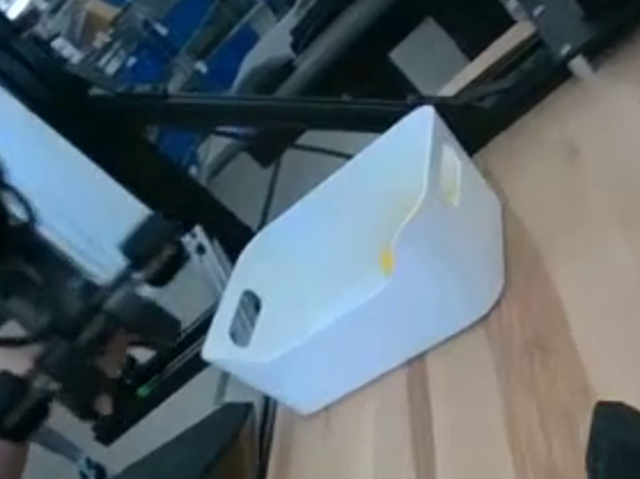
The real-world distance between the spot at pixel (514, 264) and the spot at pixel (391, 24) is approximately 61.5 cm.
The spot at pixel (131, 397) appears at a camera distance of 76.0 cm.
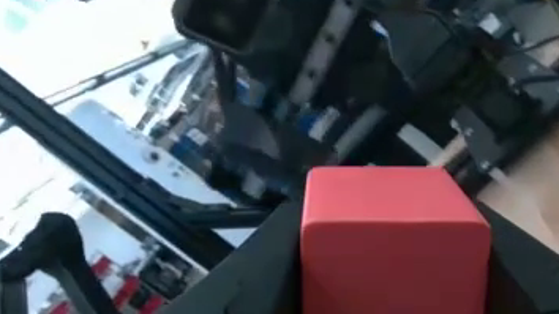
The real-world distance between the spot at pixel (168, 97) and the spot at pixel (127, 67) is approximately 43.2 cm.
The spot at pixel (48, 127) appears at a camera distance of 61.5 cm.
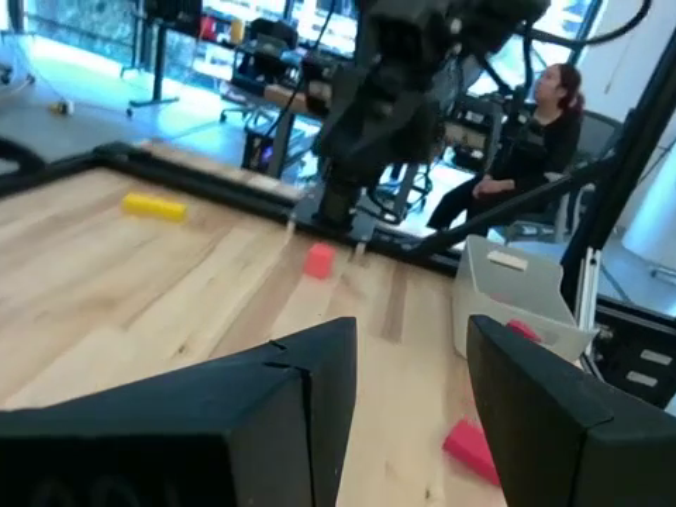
The real-world distance between the spot at pixel (173, 121) and the spot at pixel (133, 124) is approximately 41.6 cm.
The spot at pixel (133, 124) appears at a camera distance of 363.2 cm.
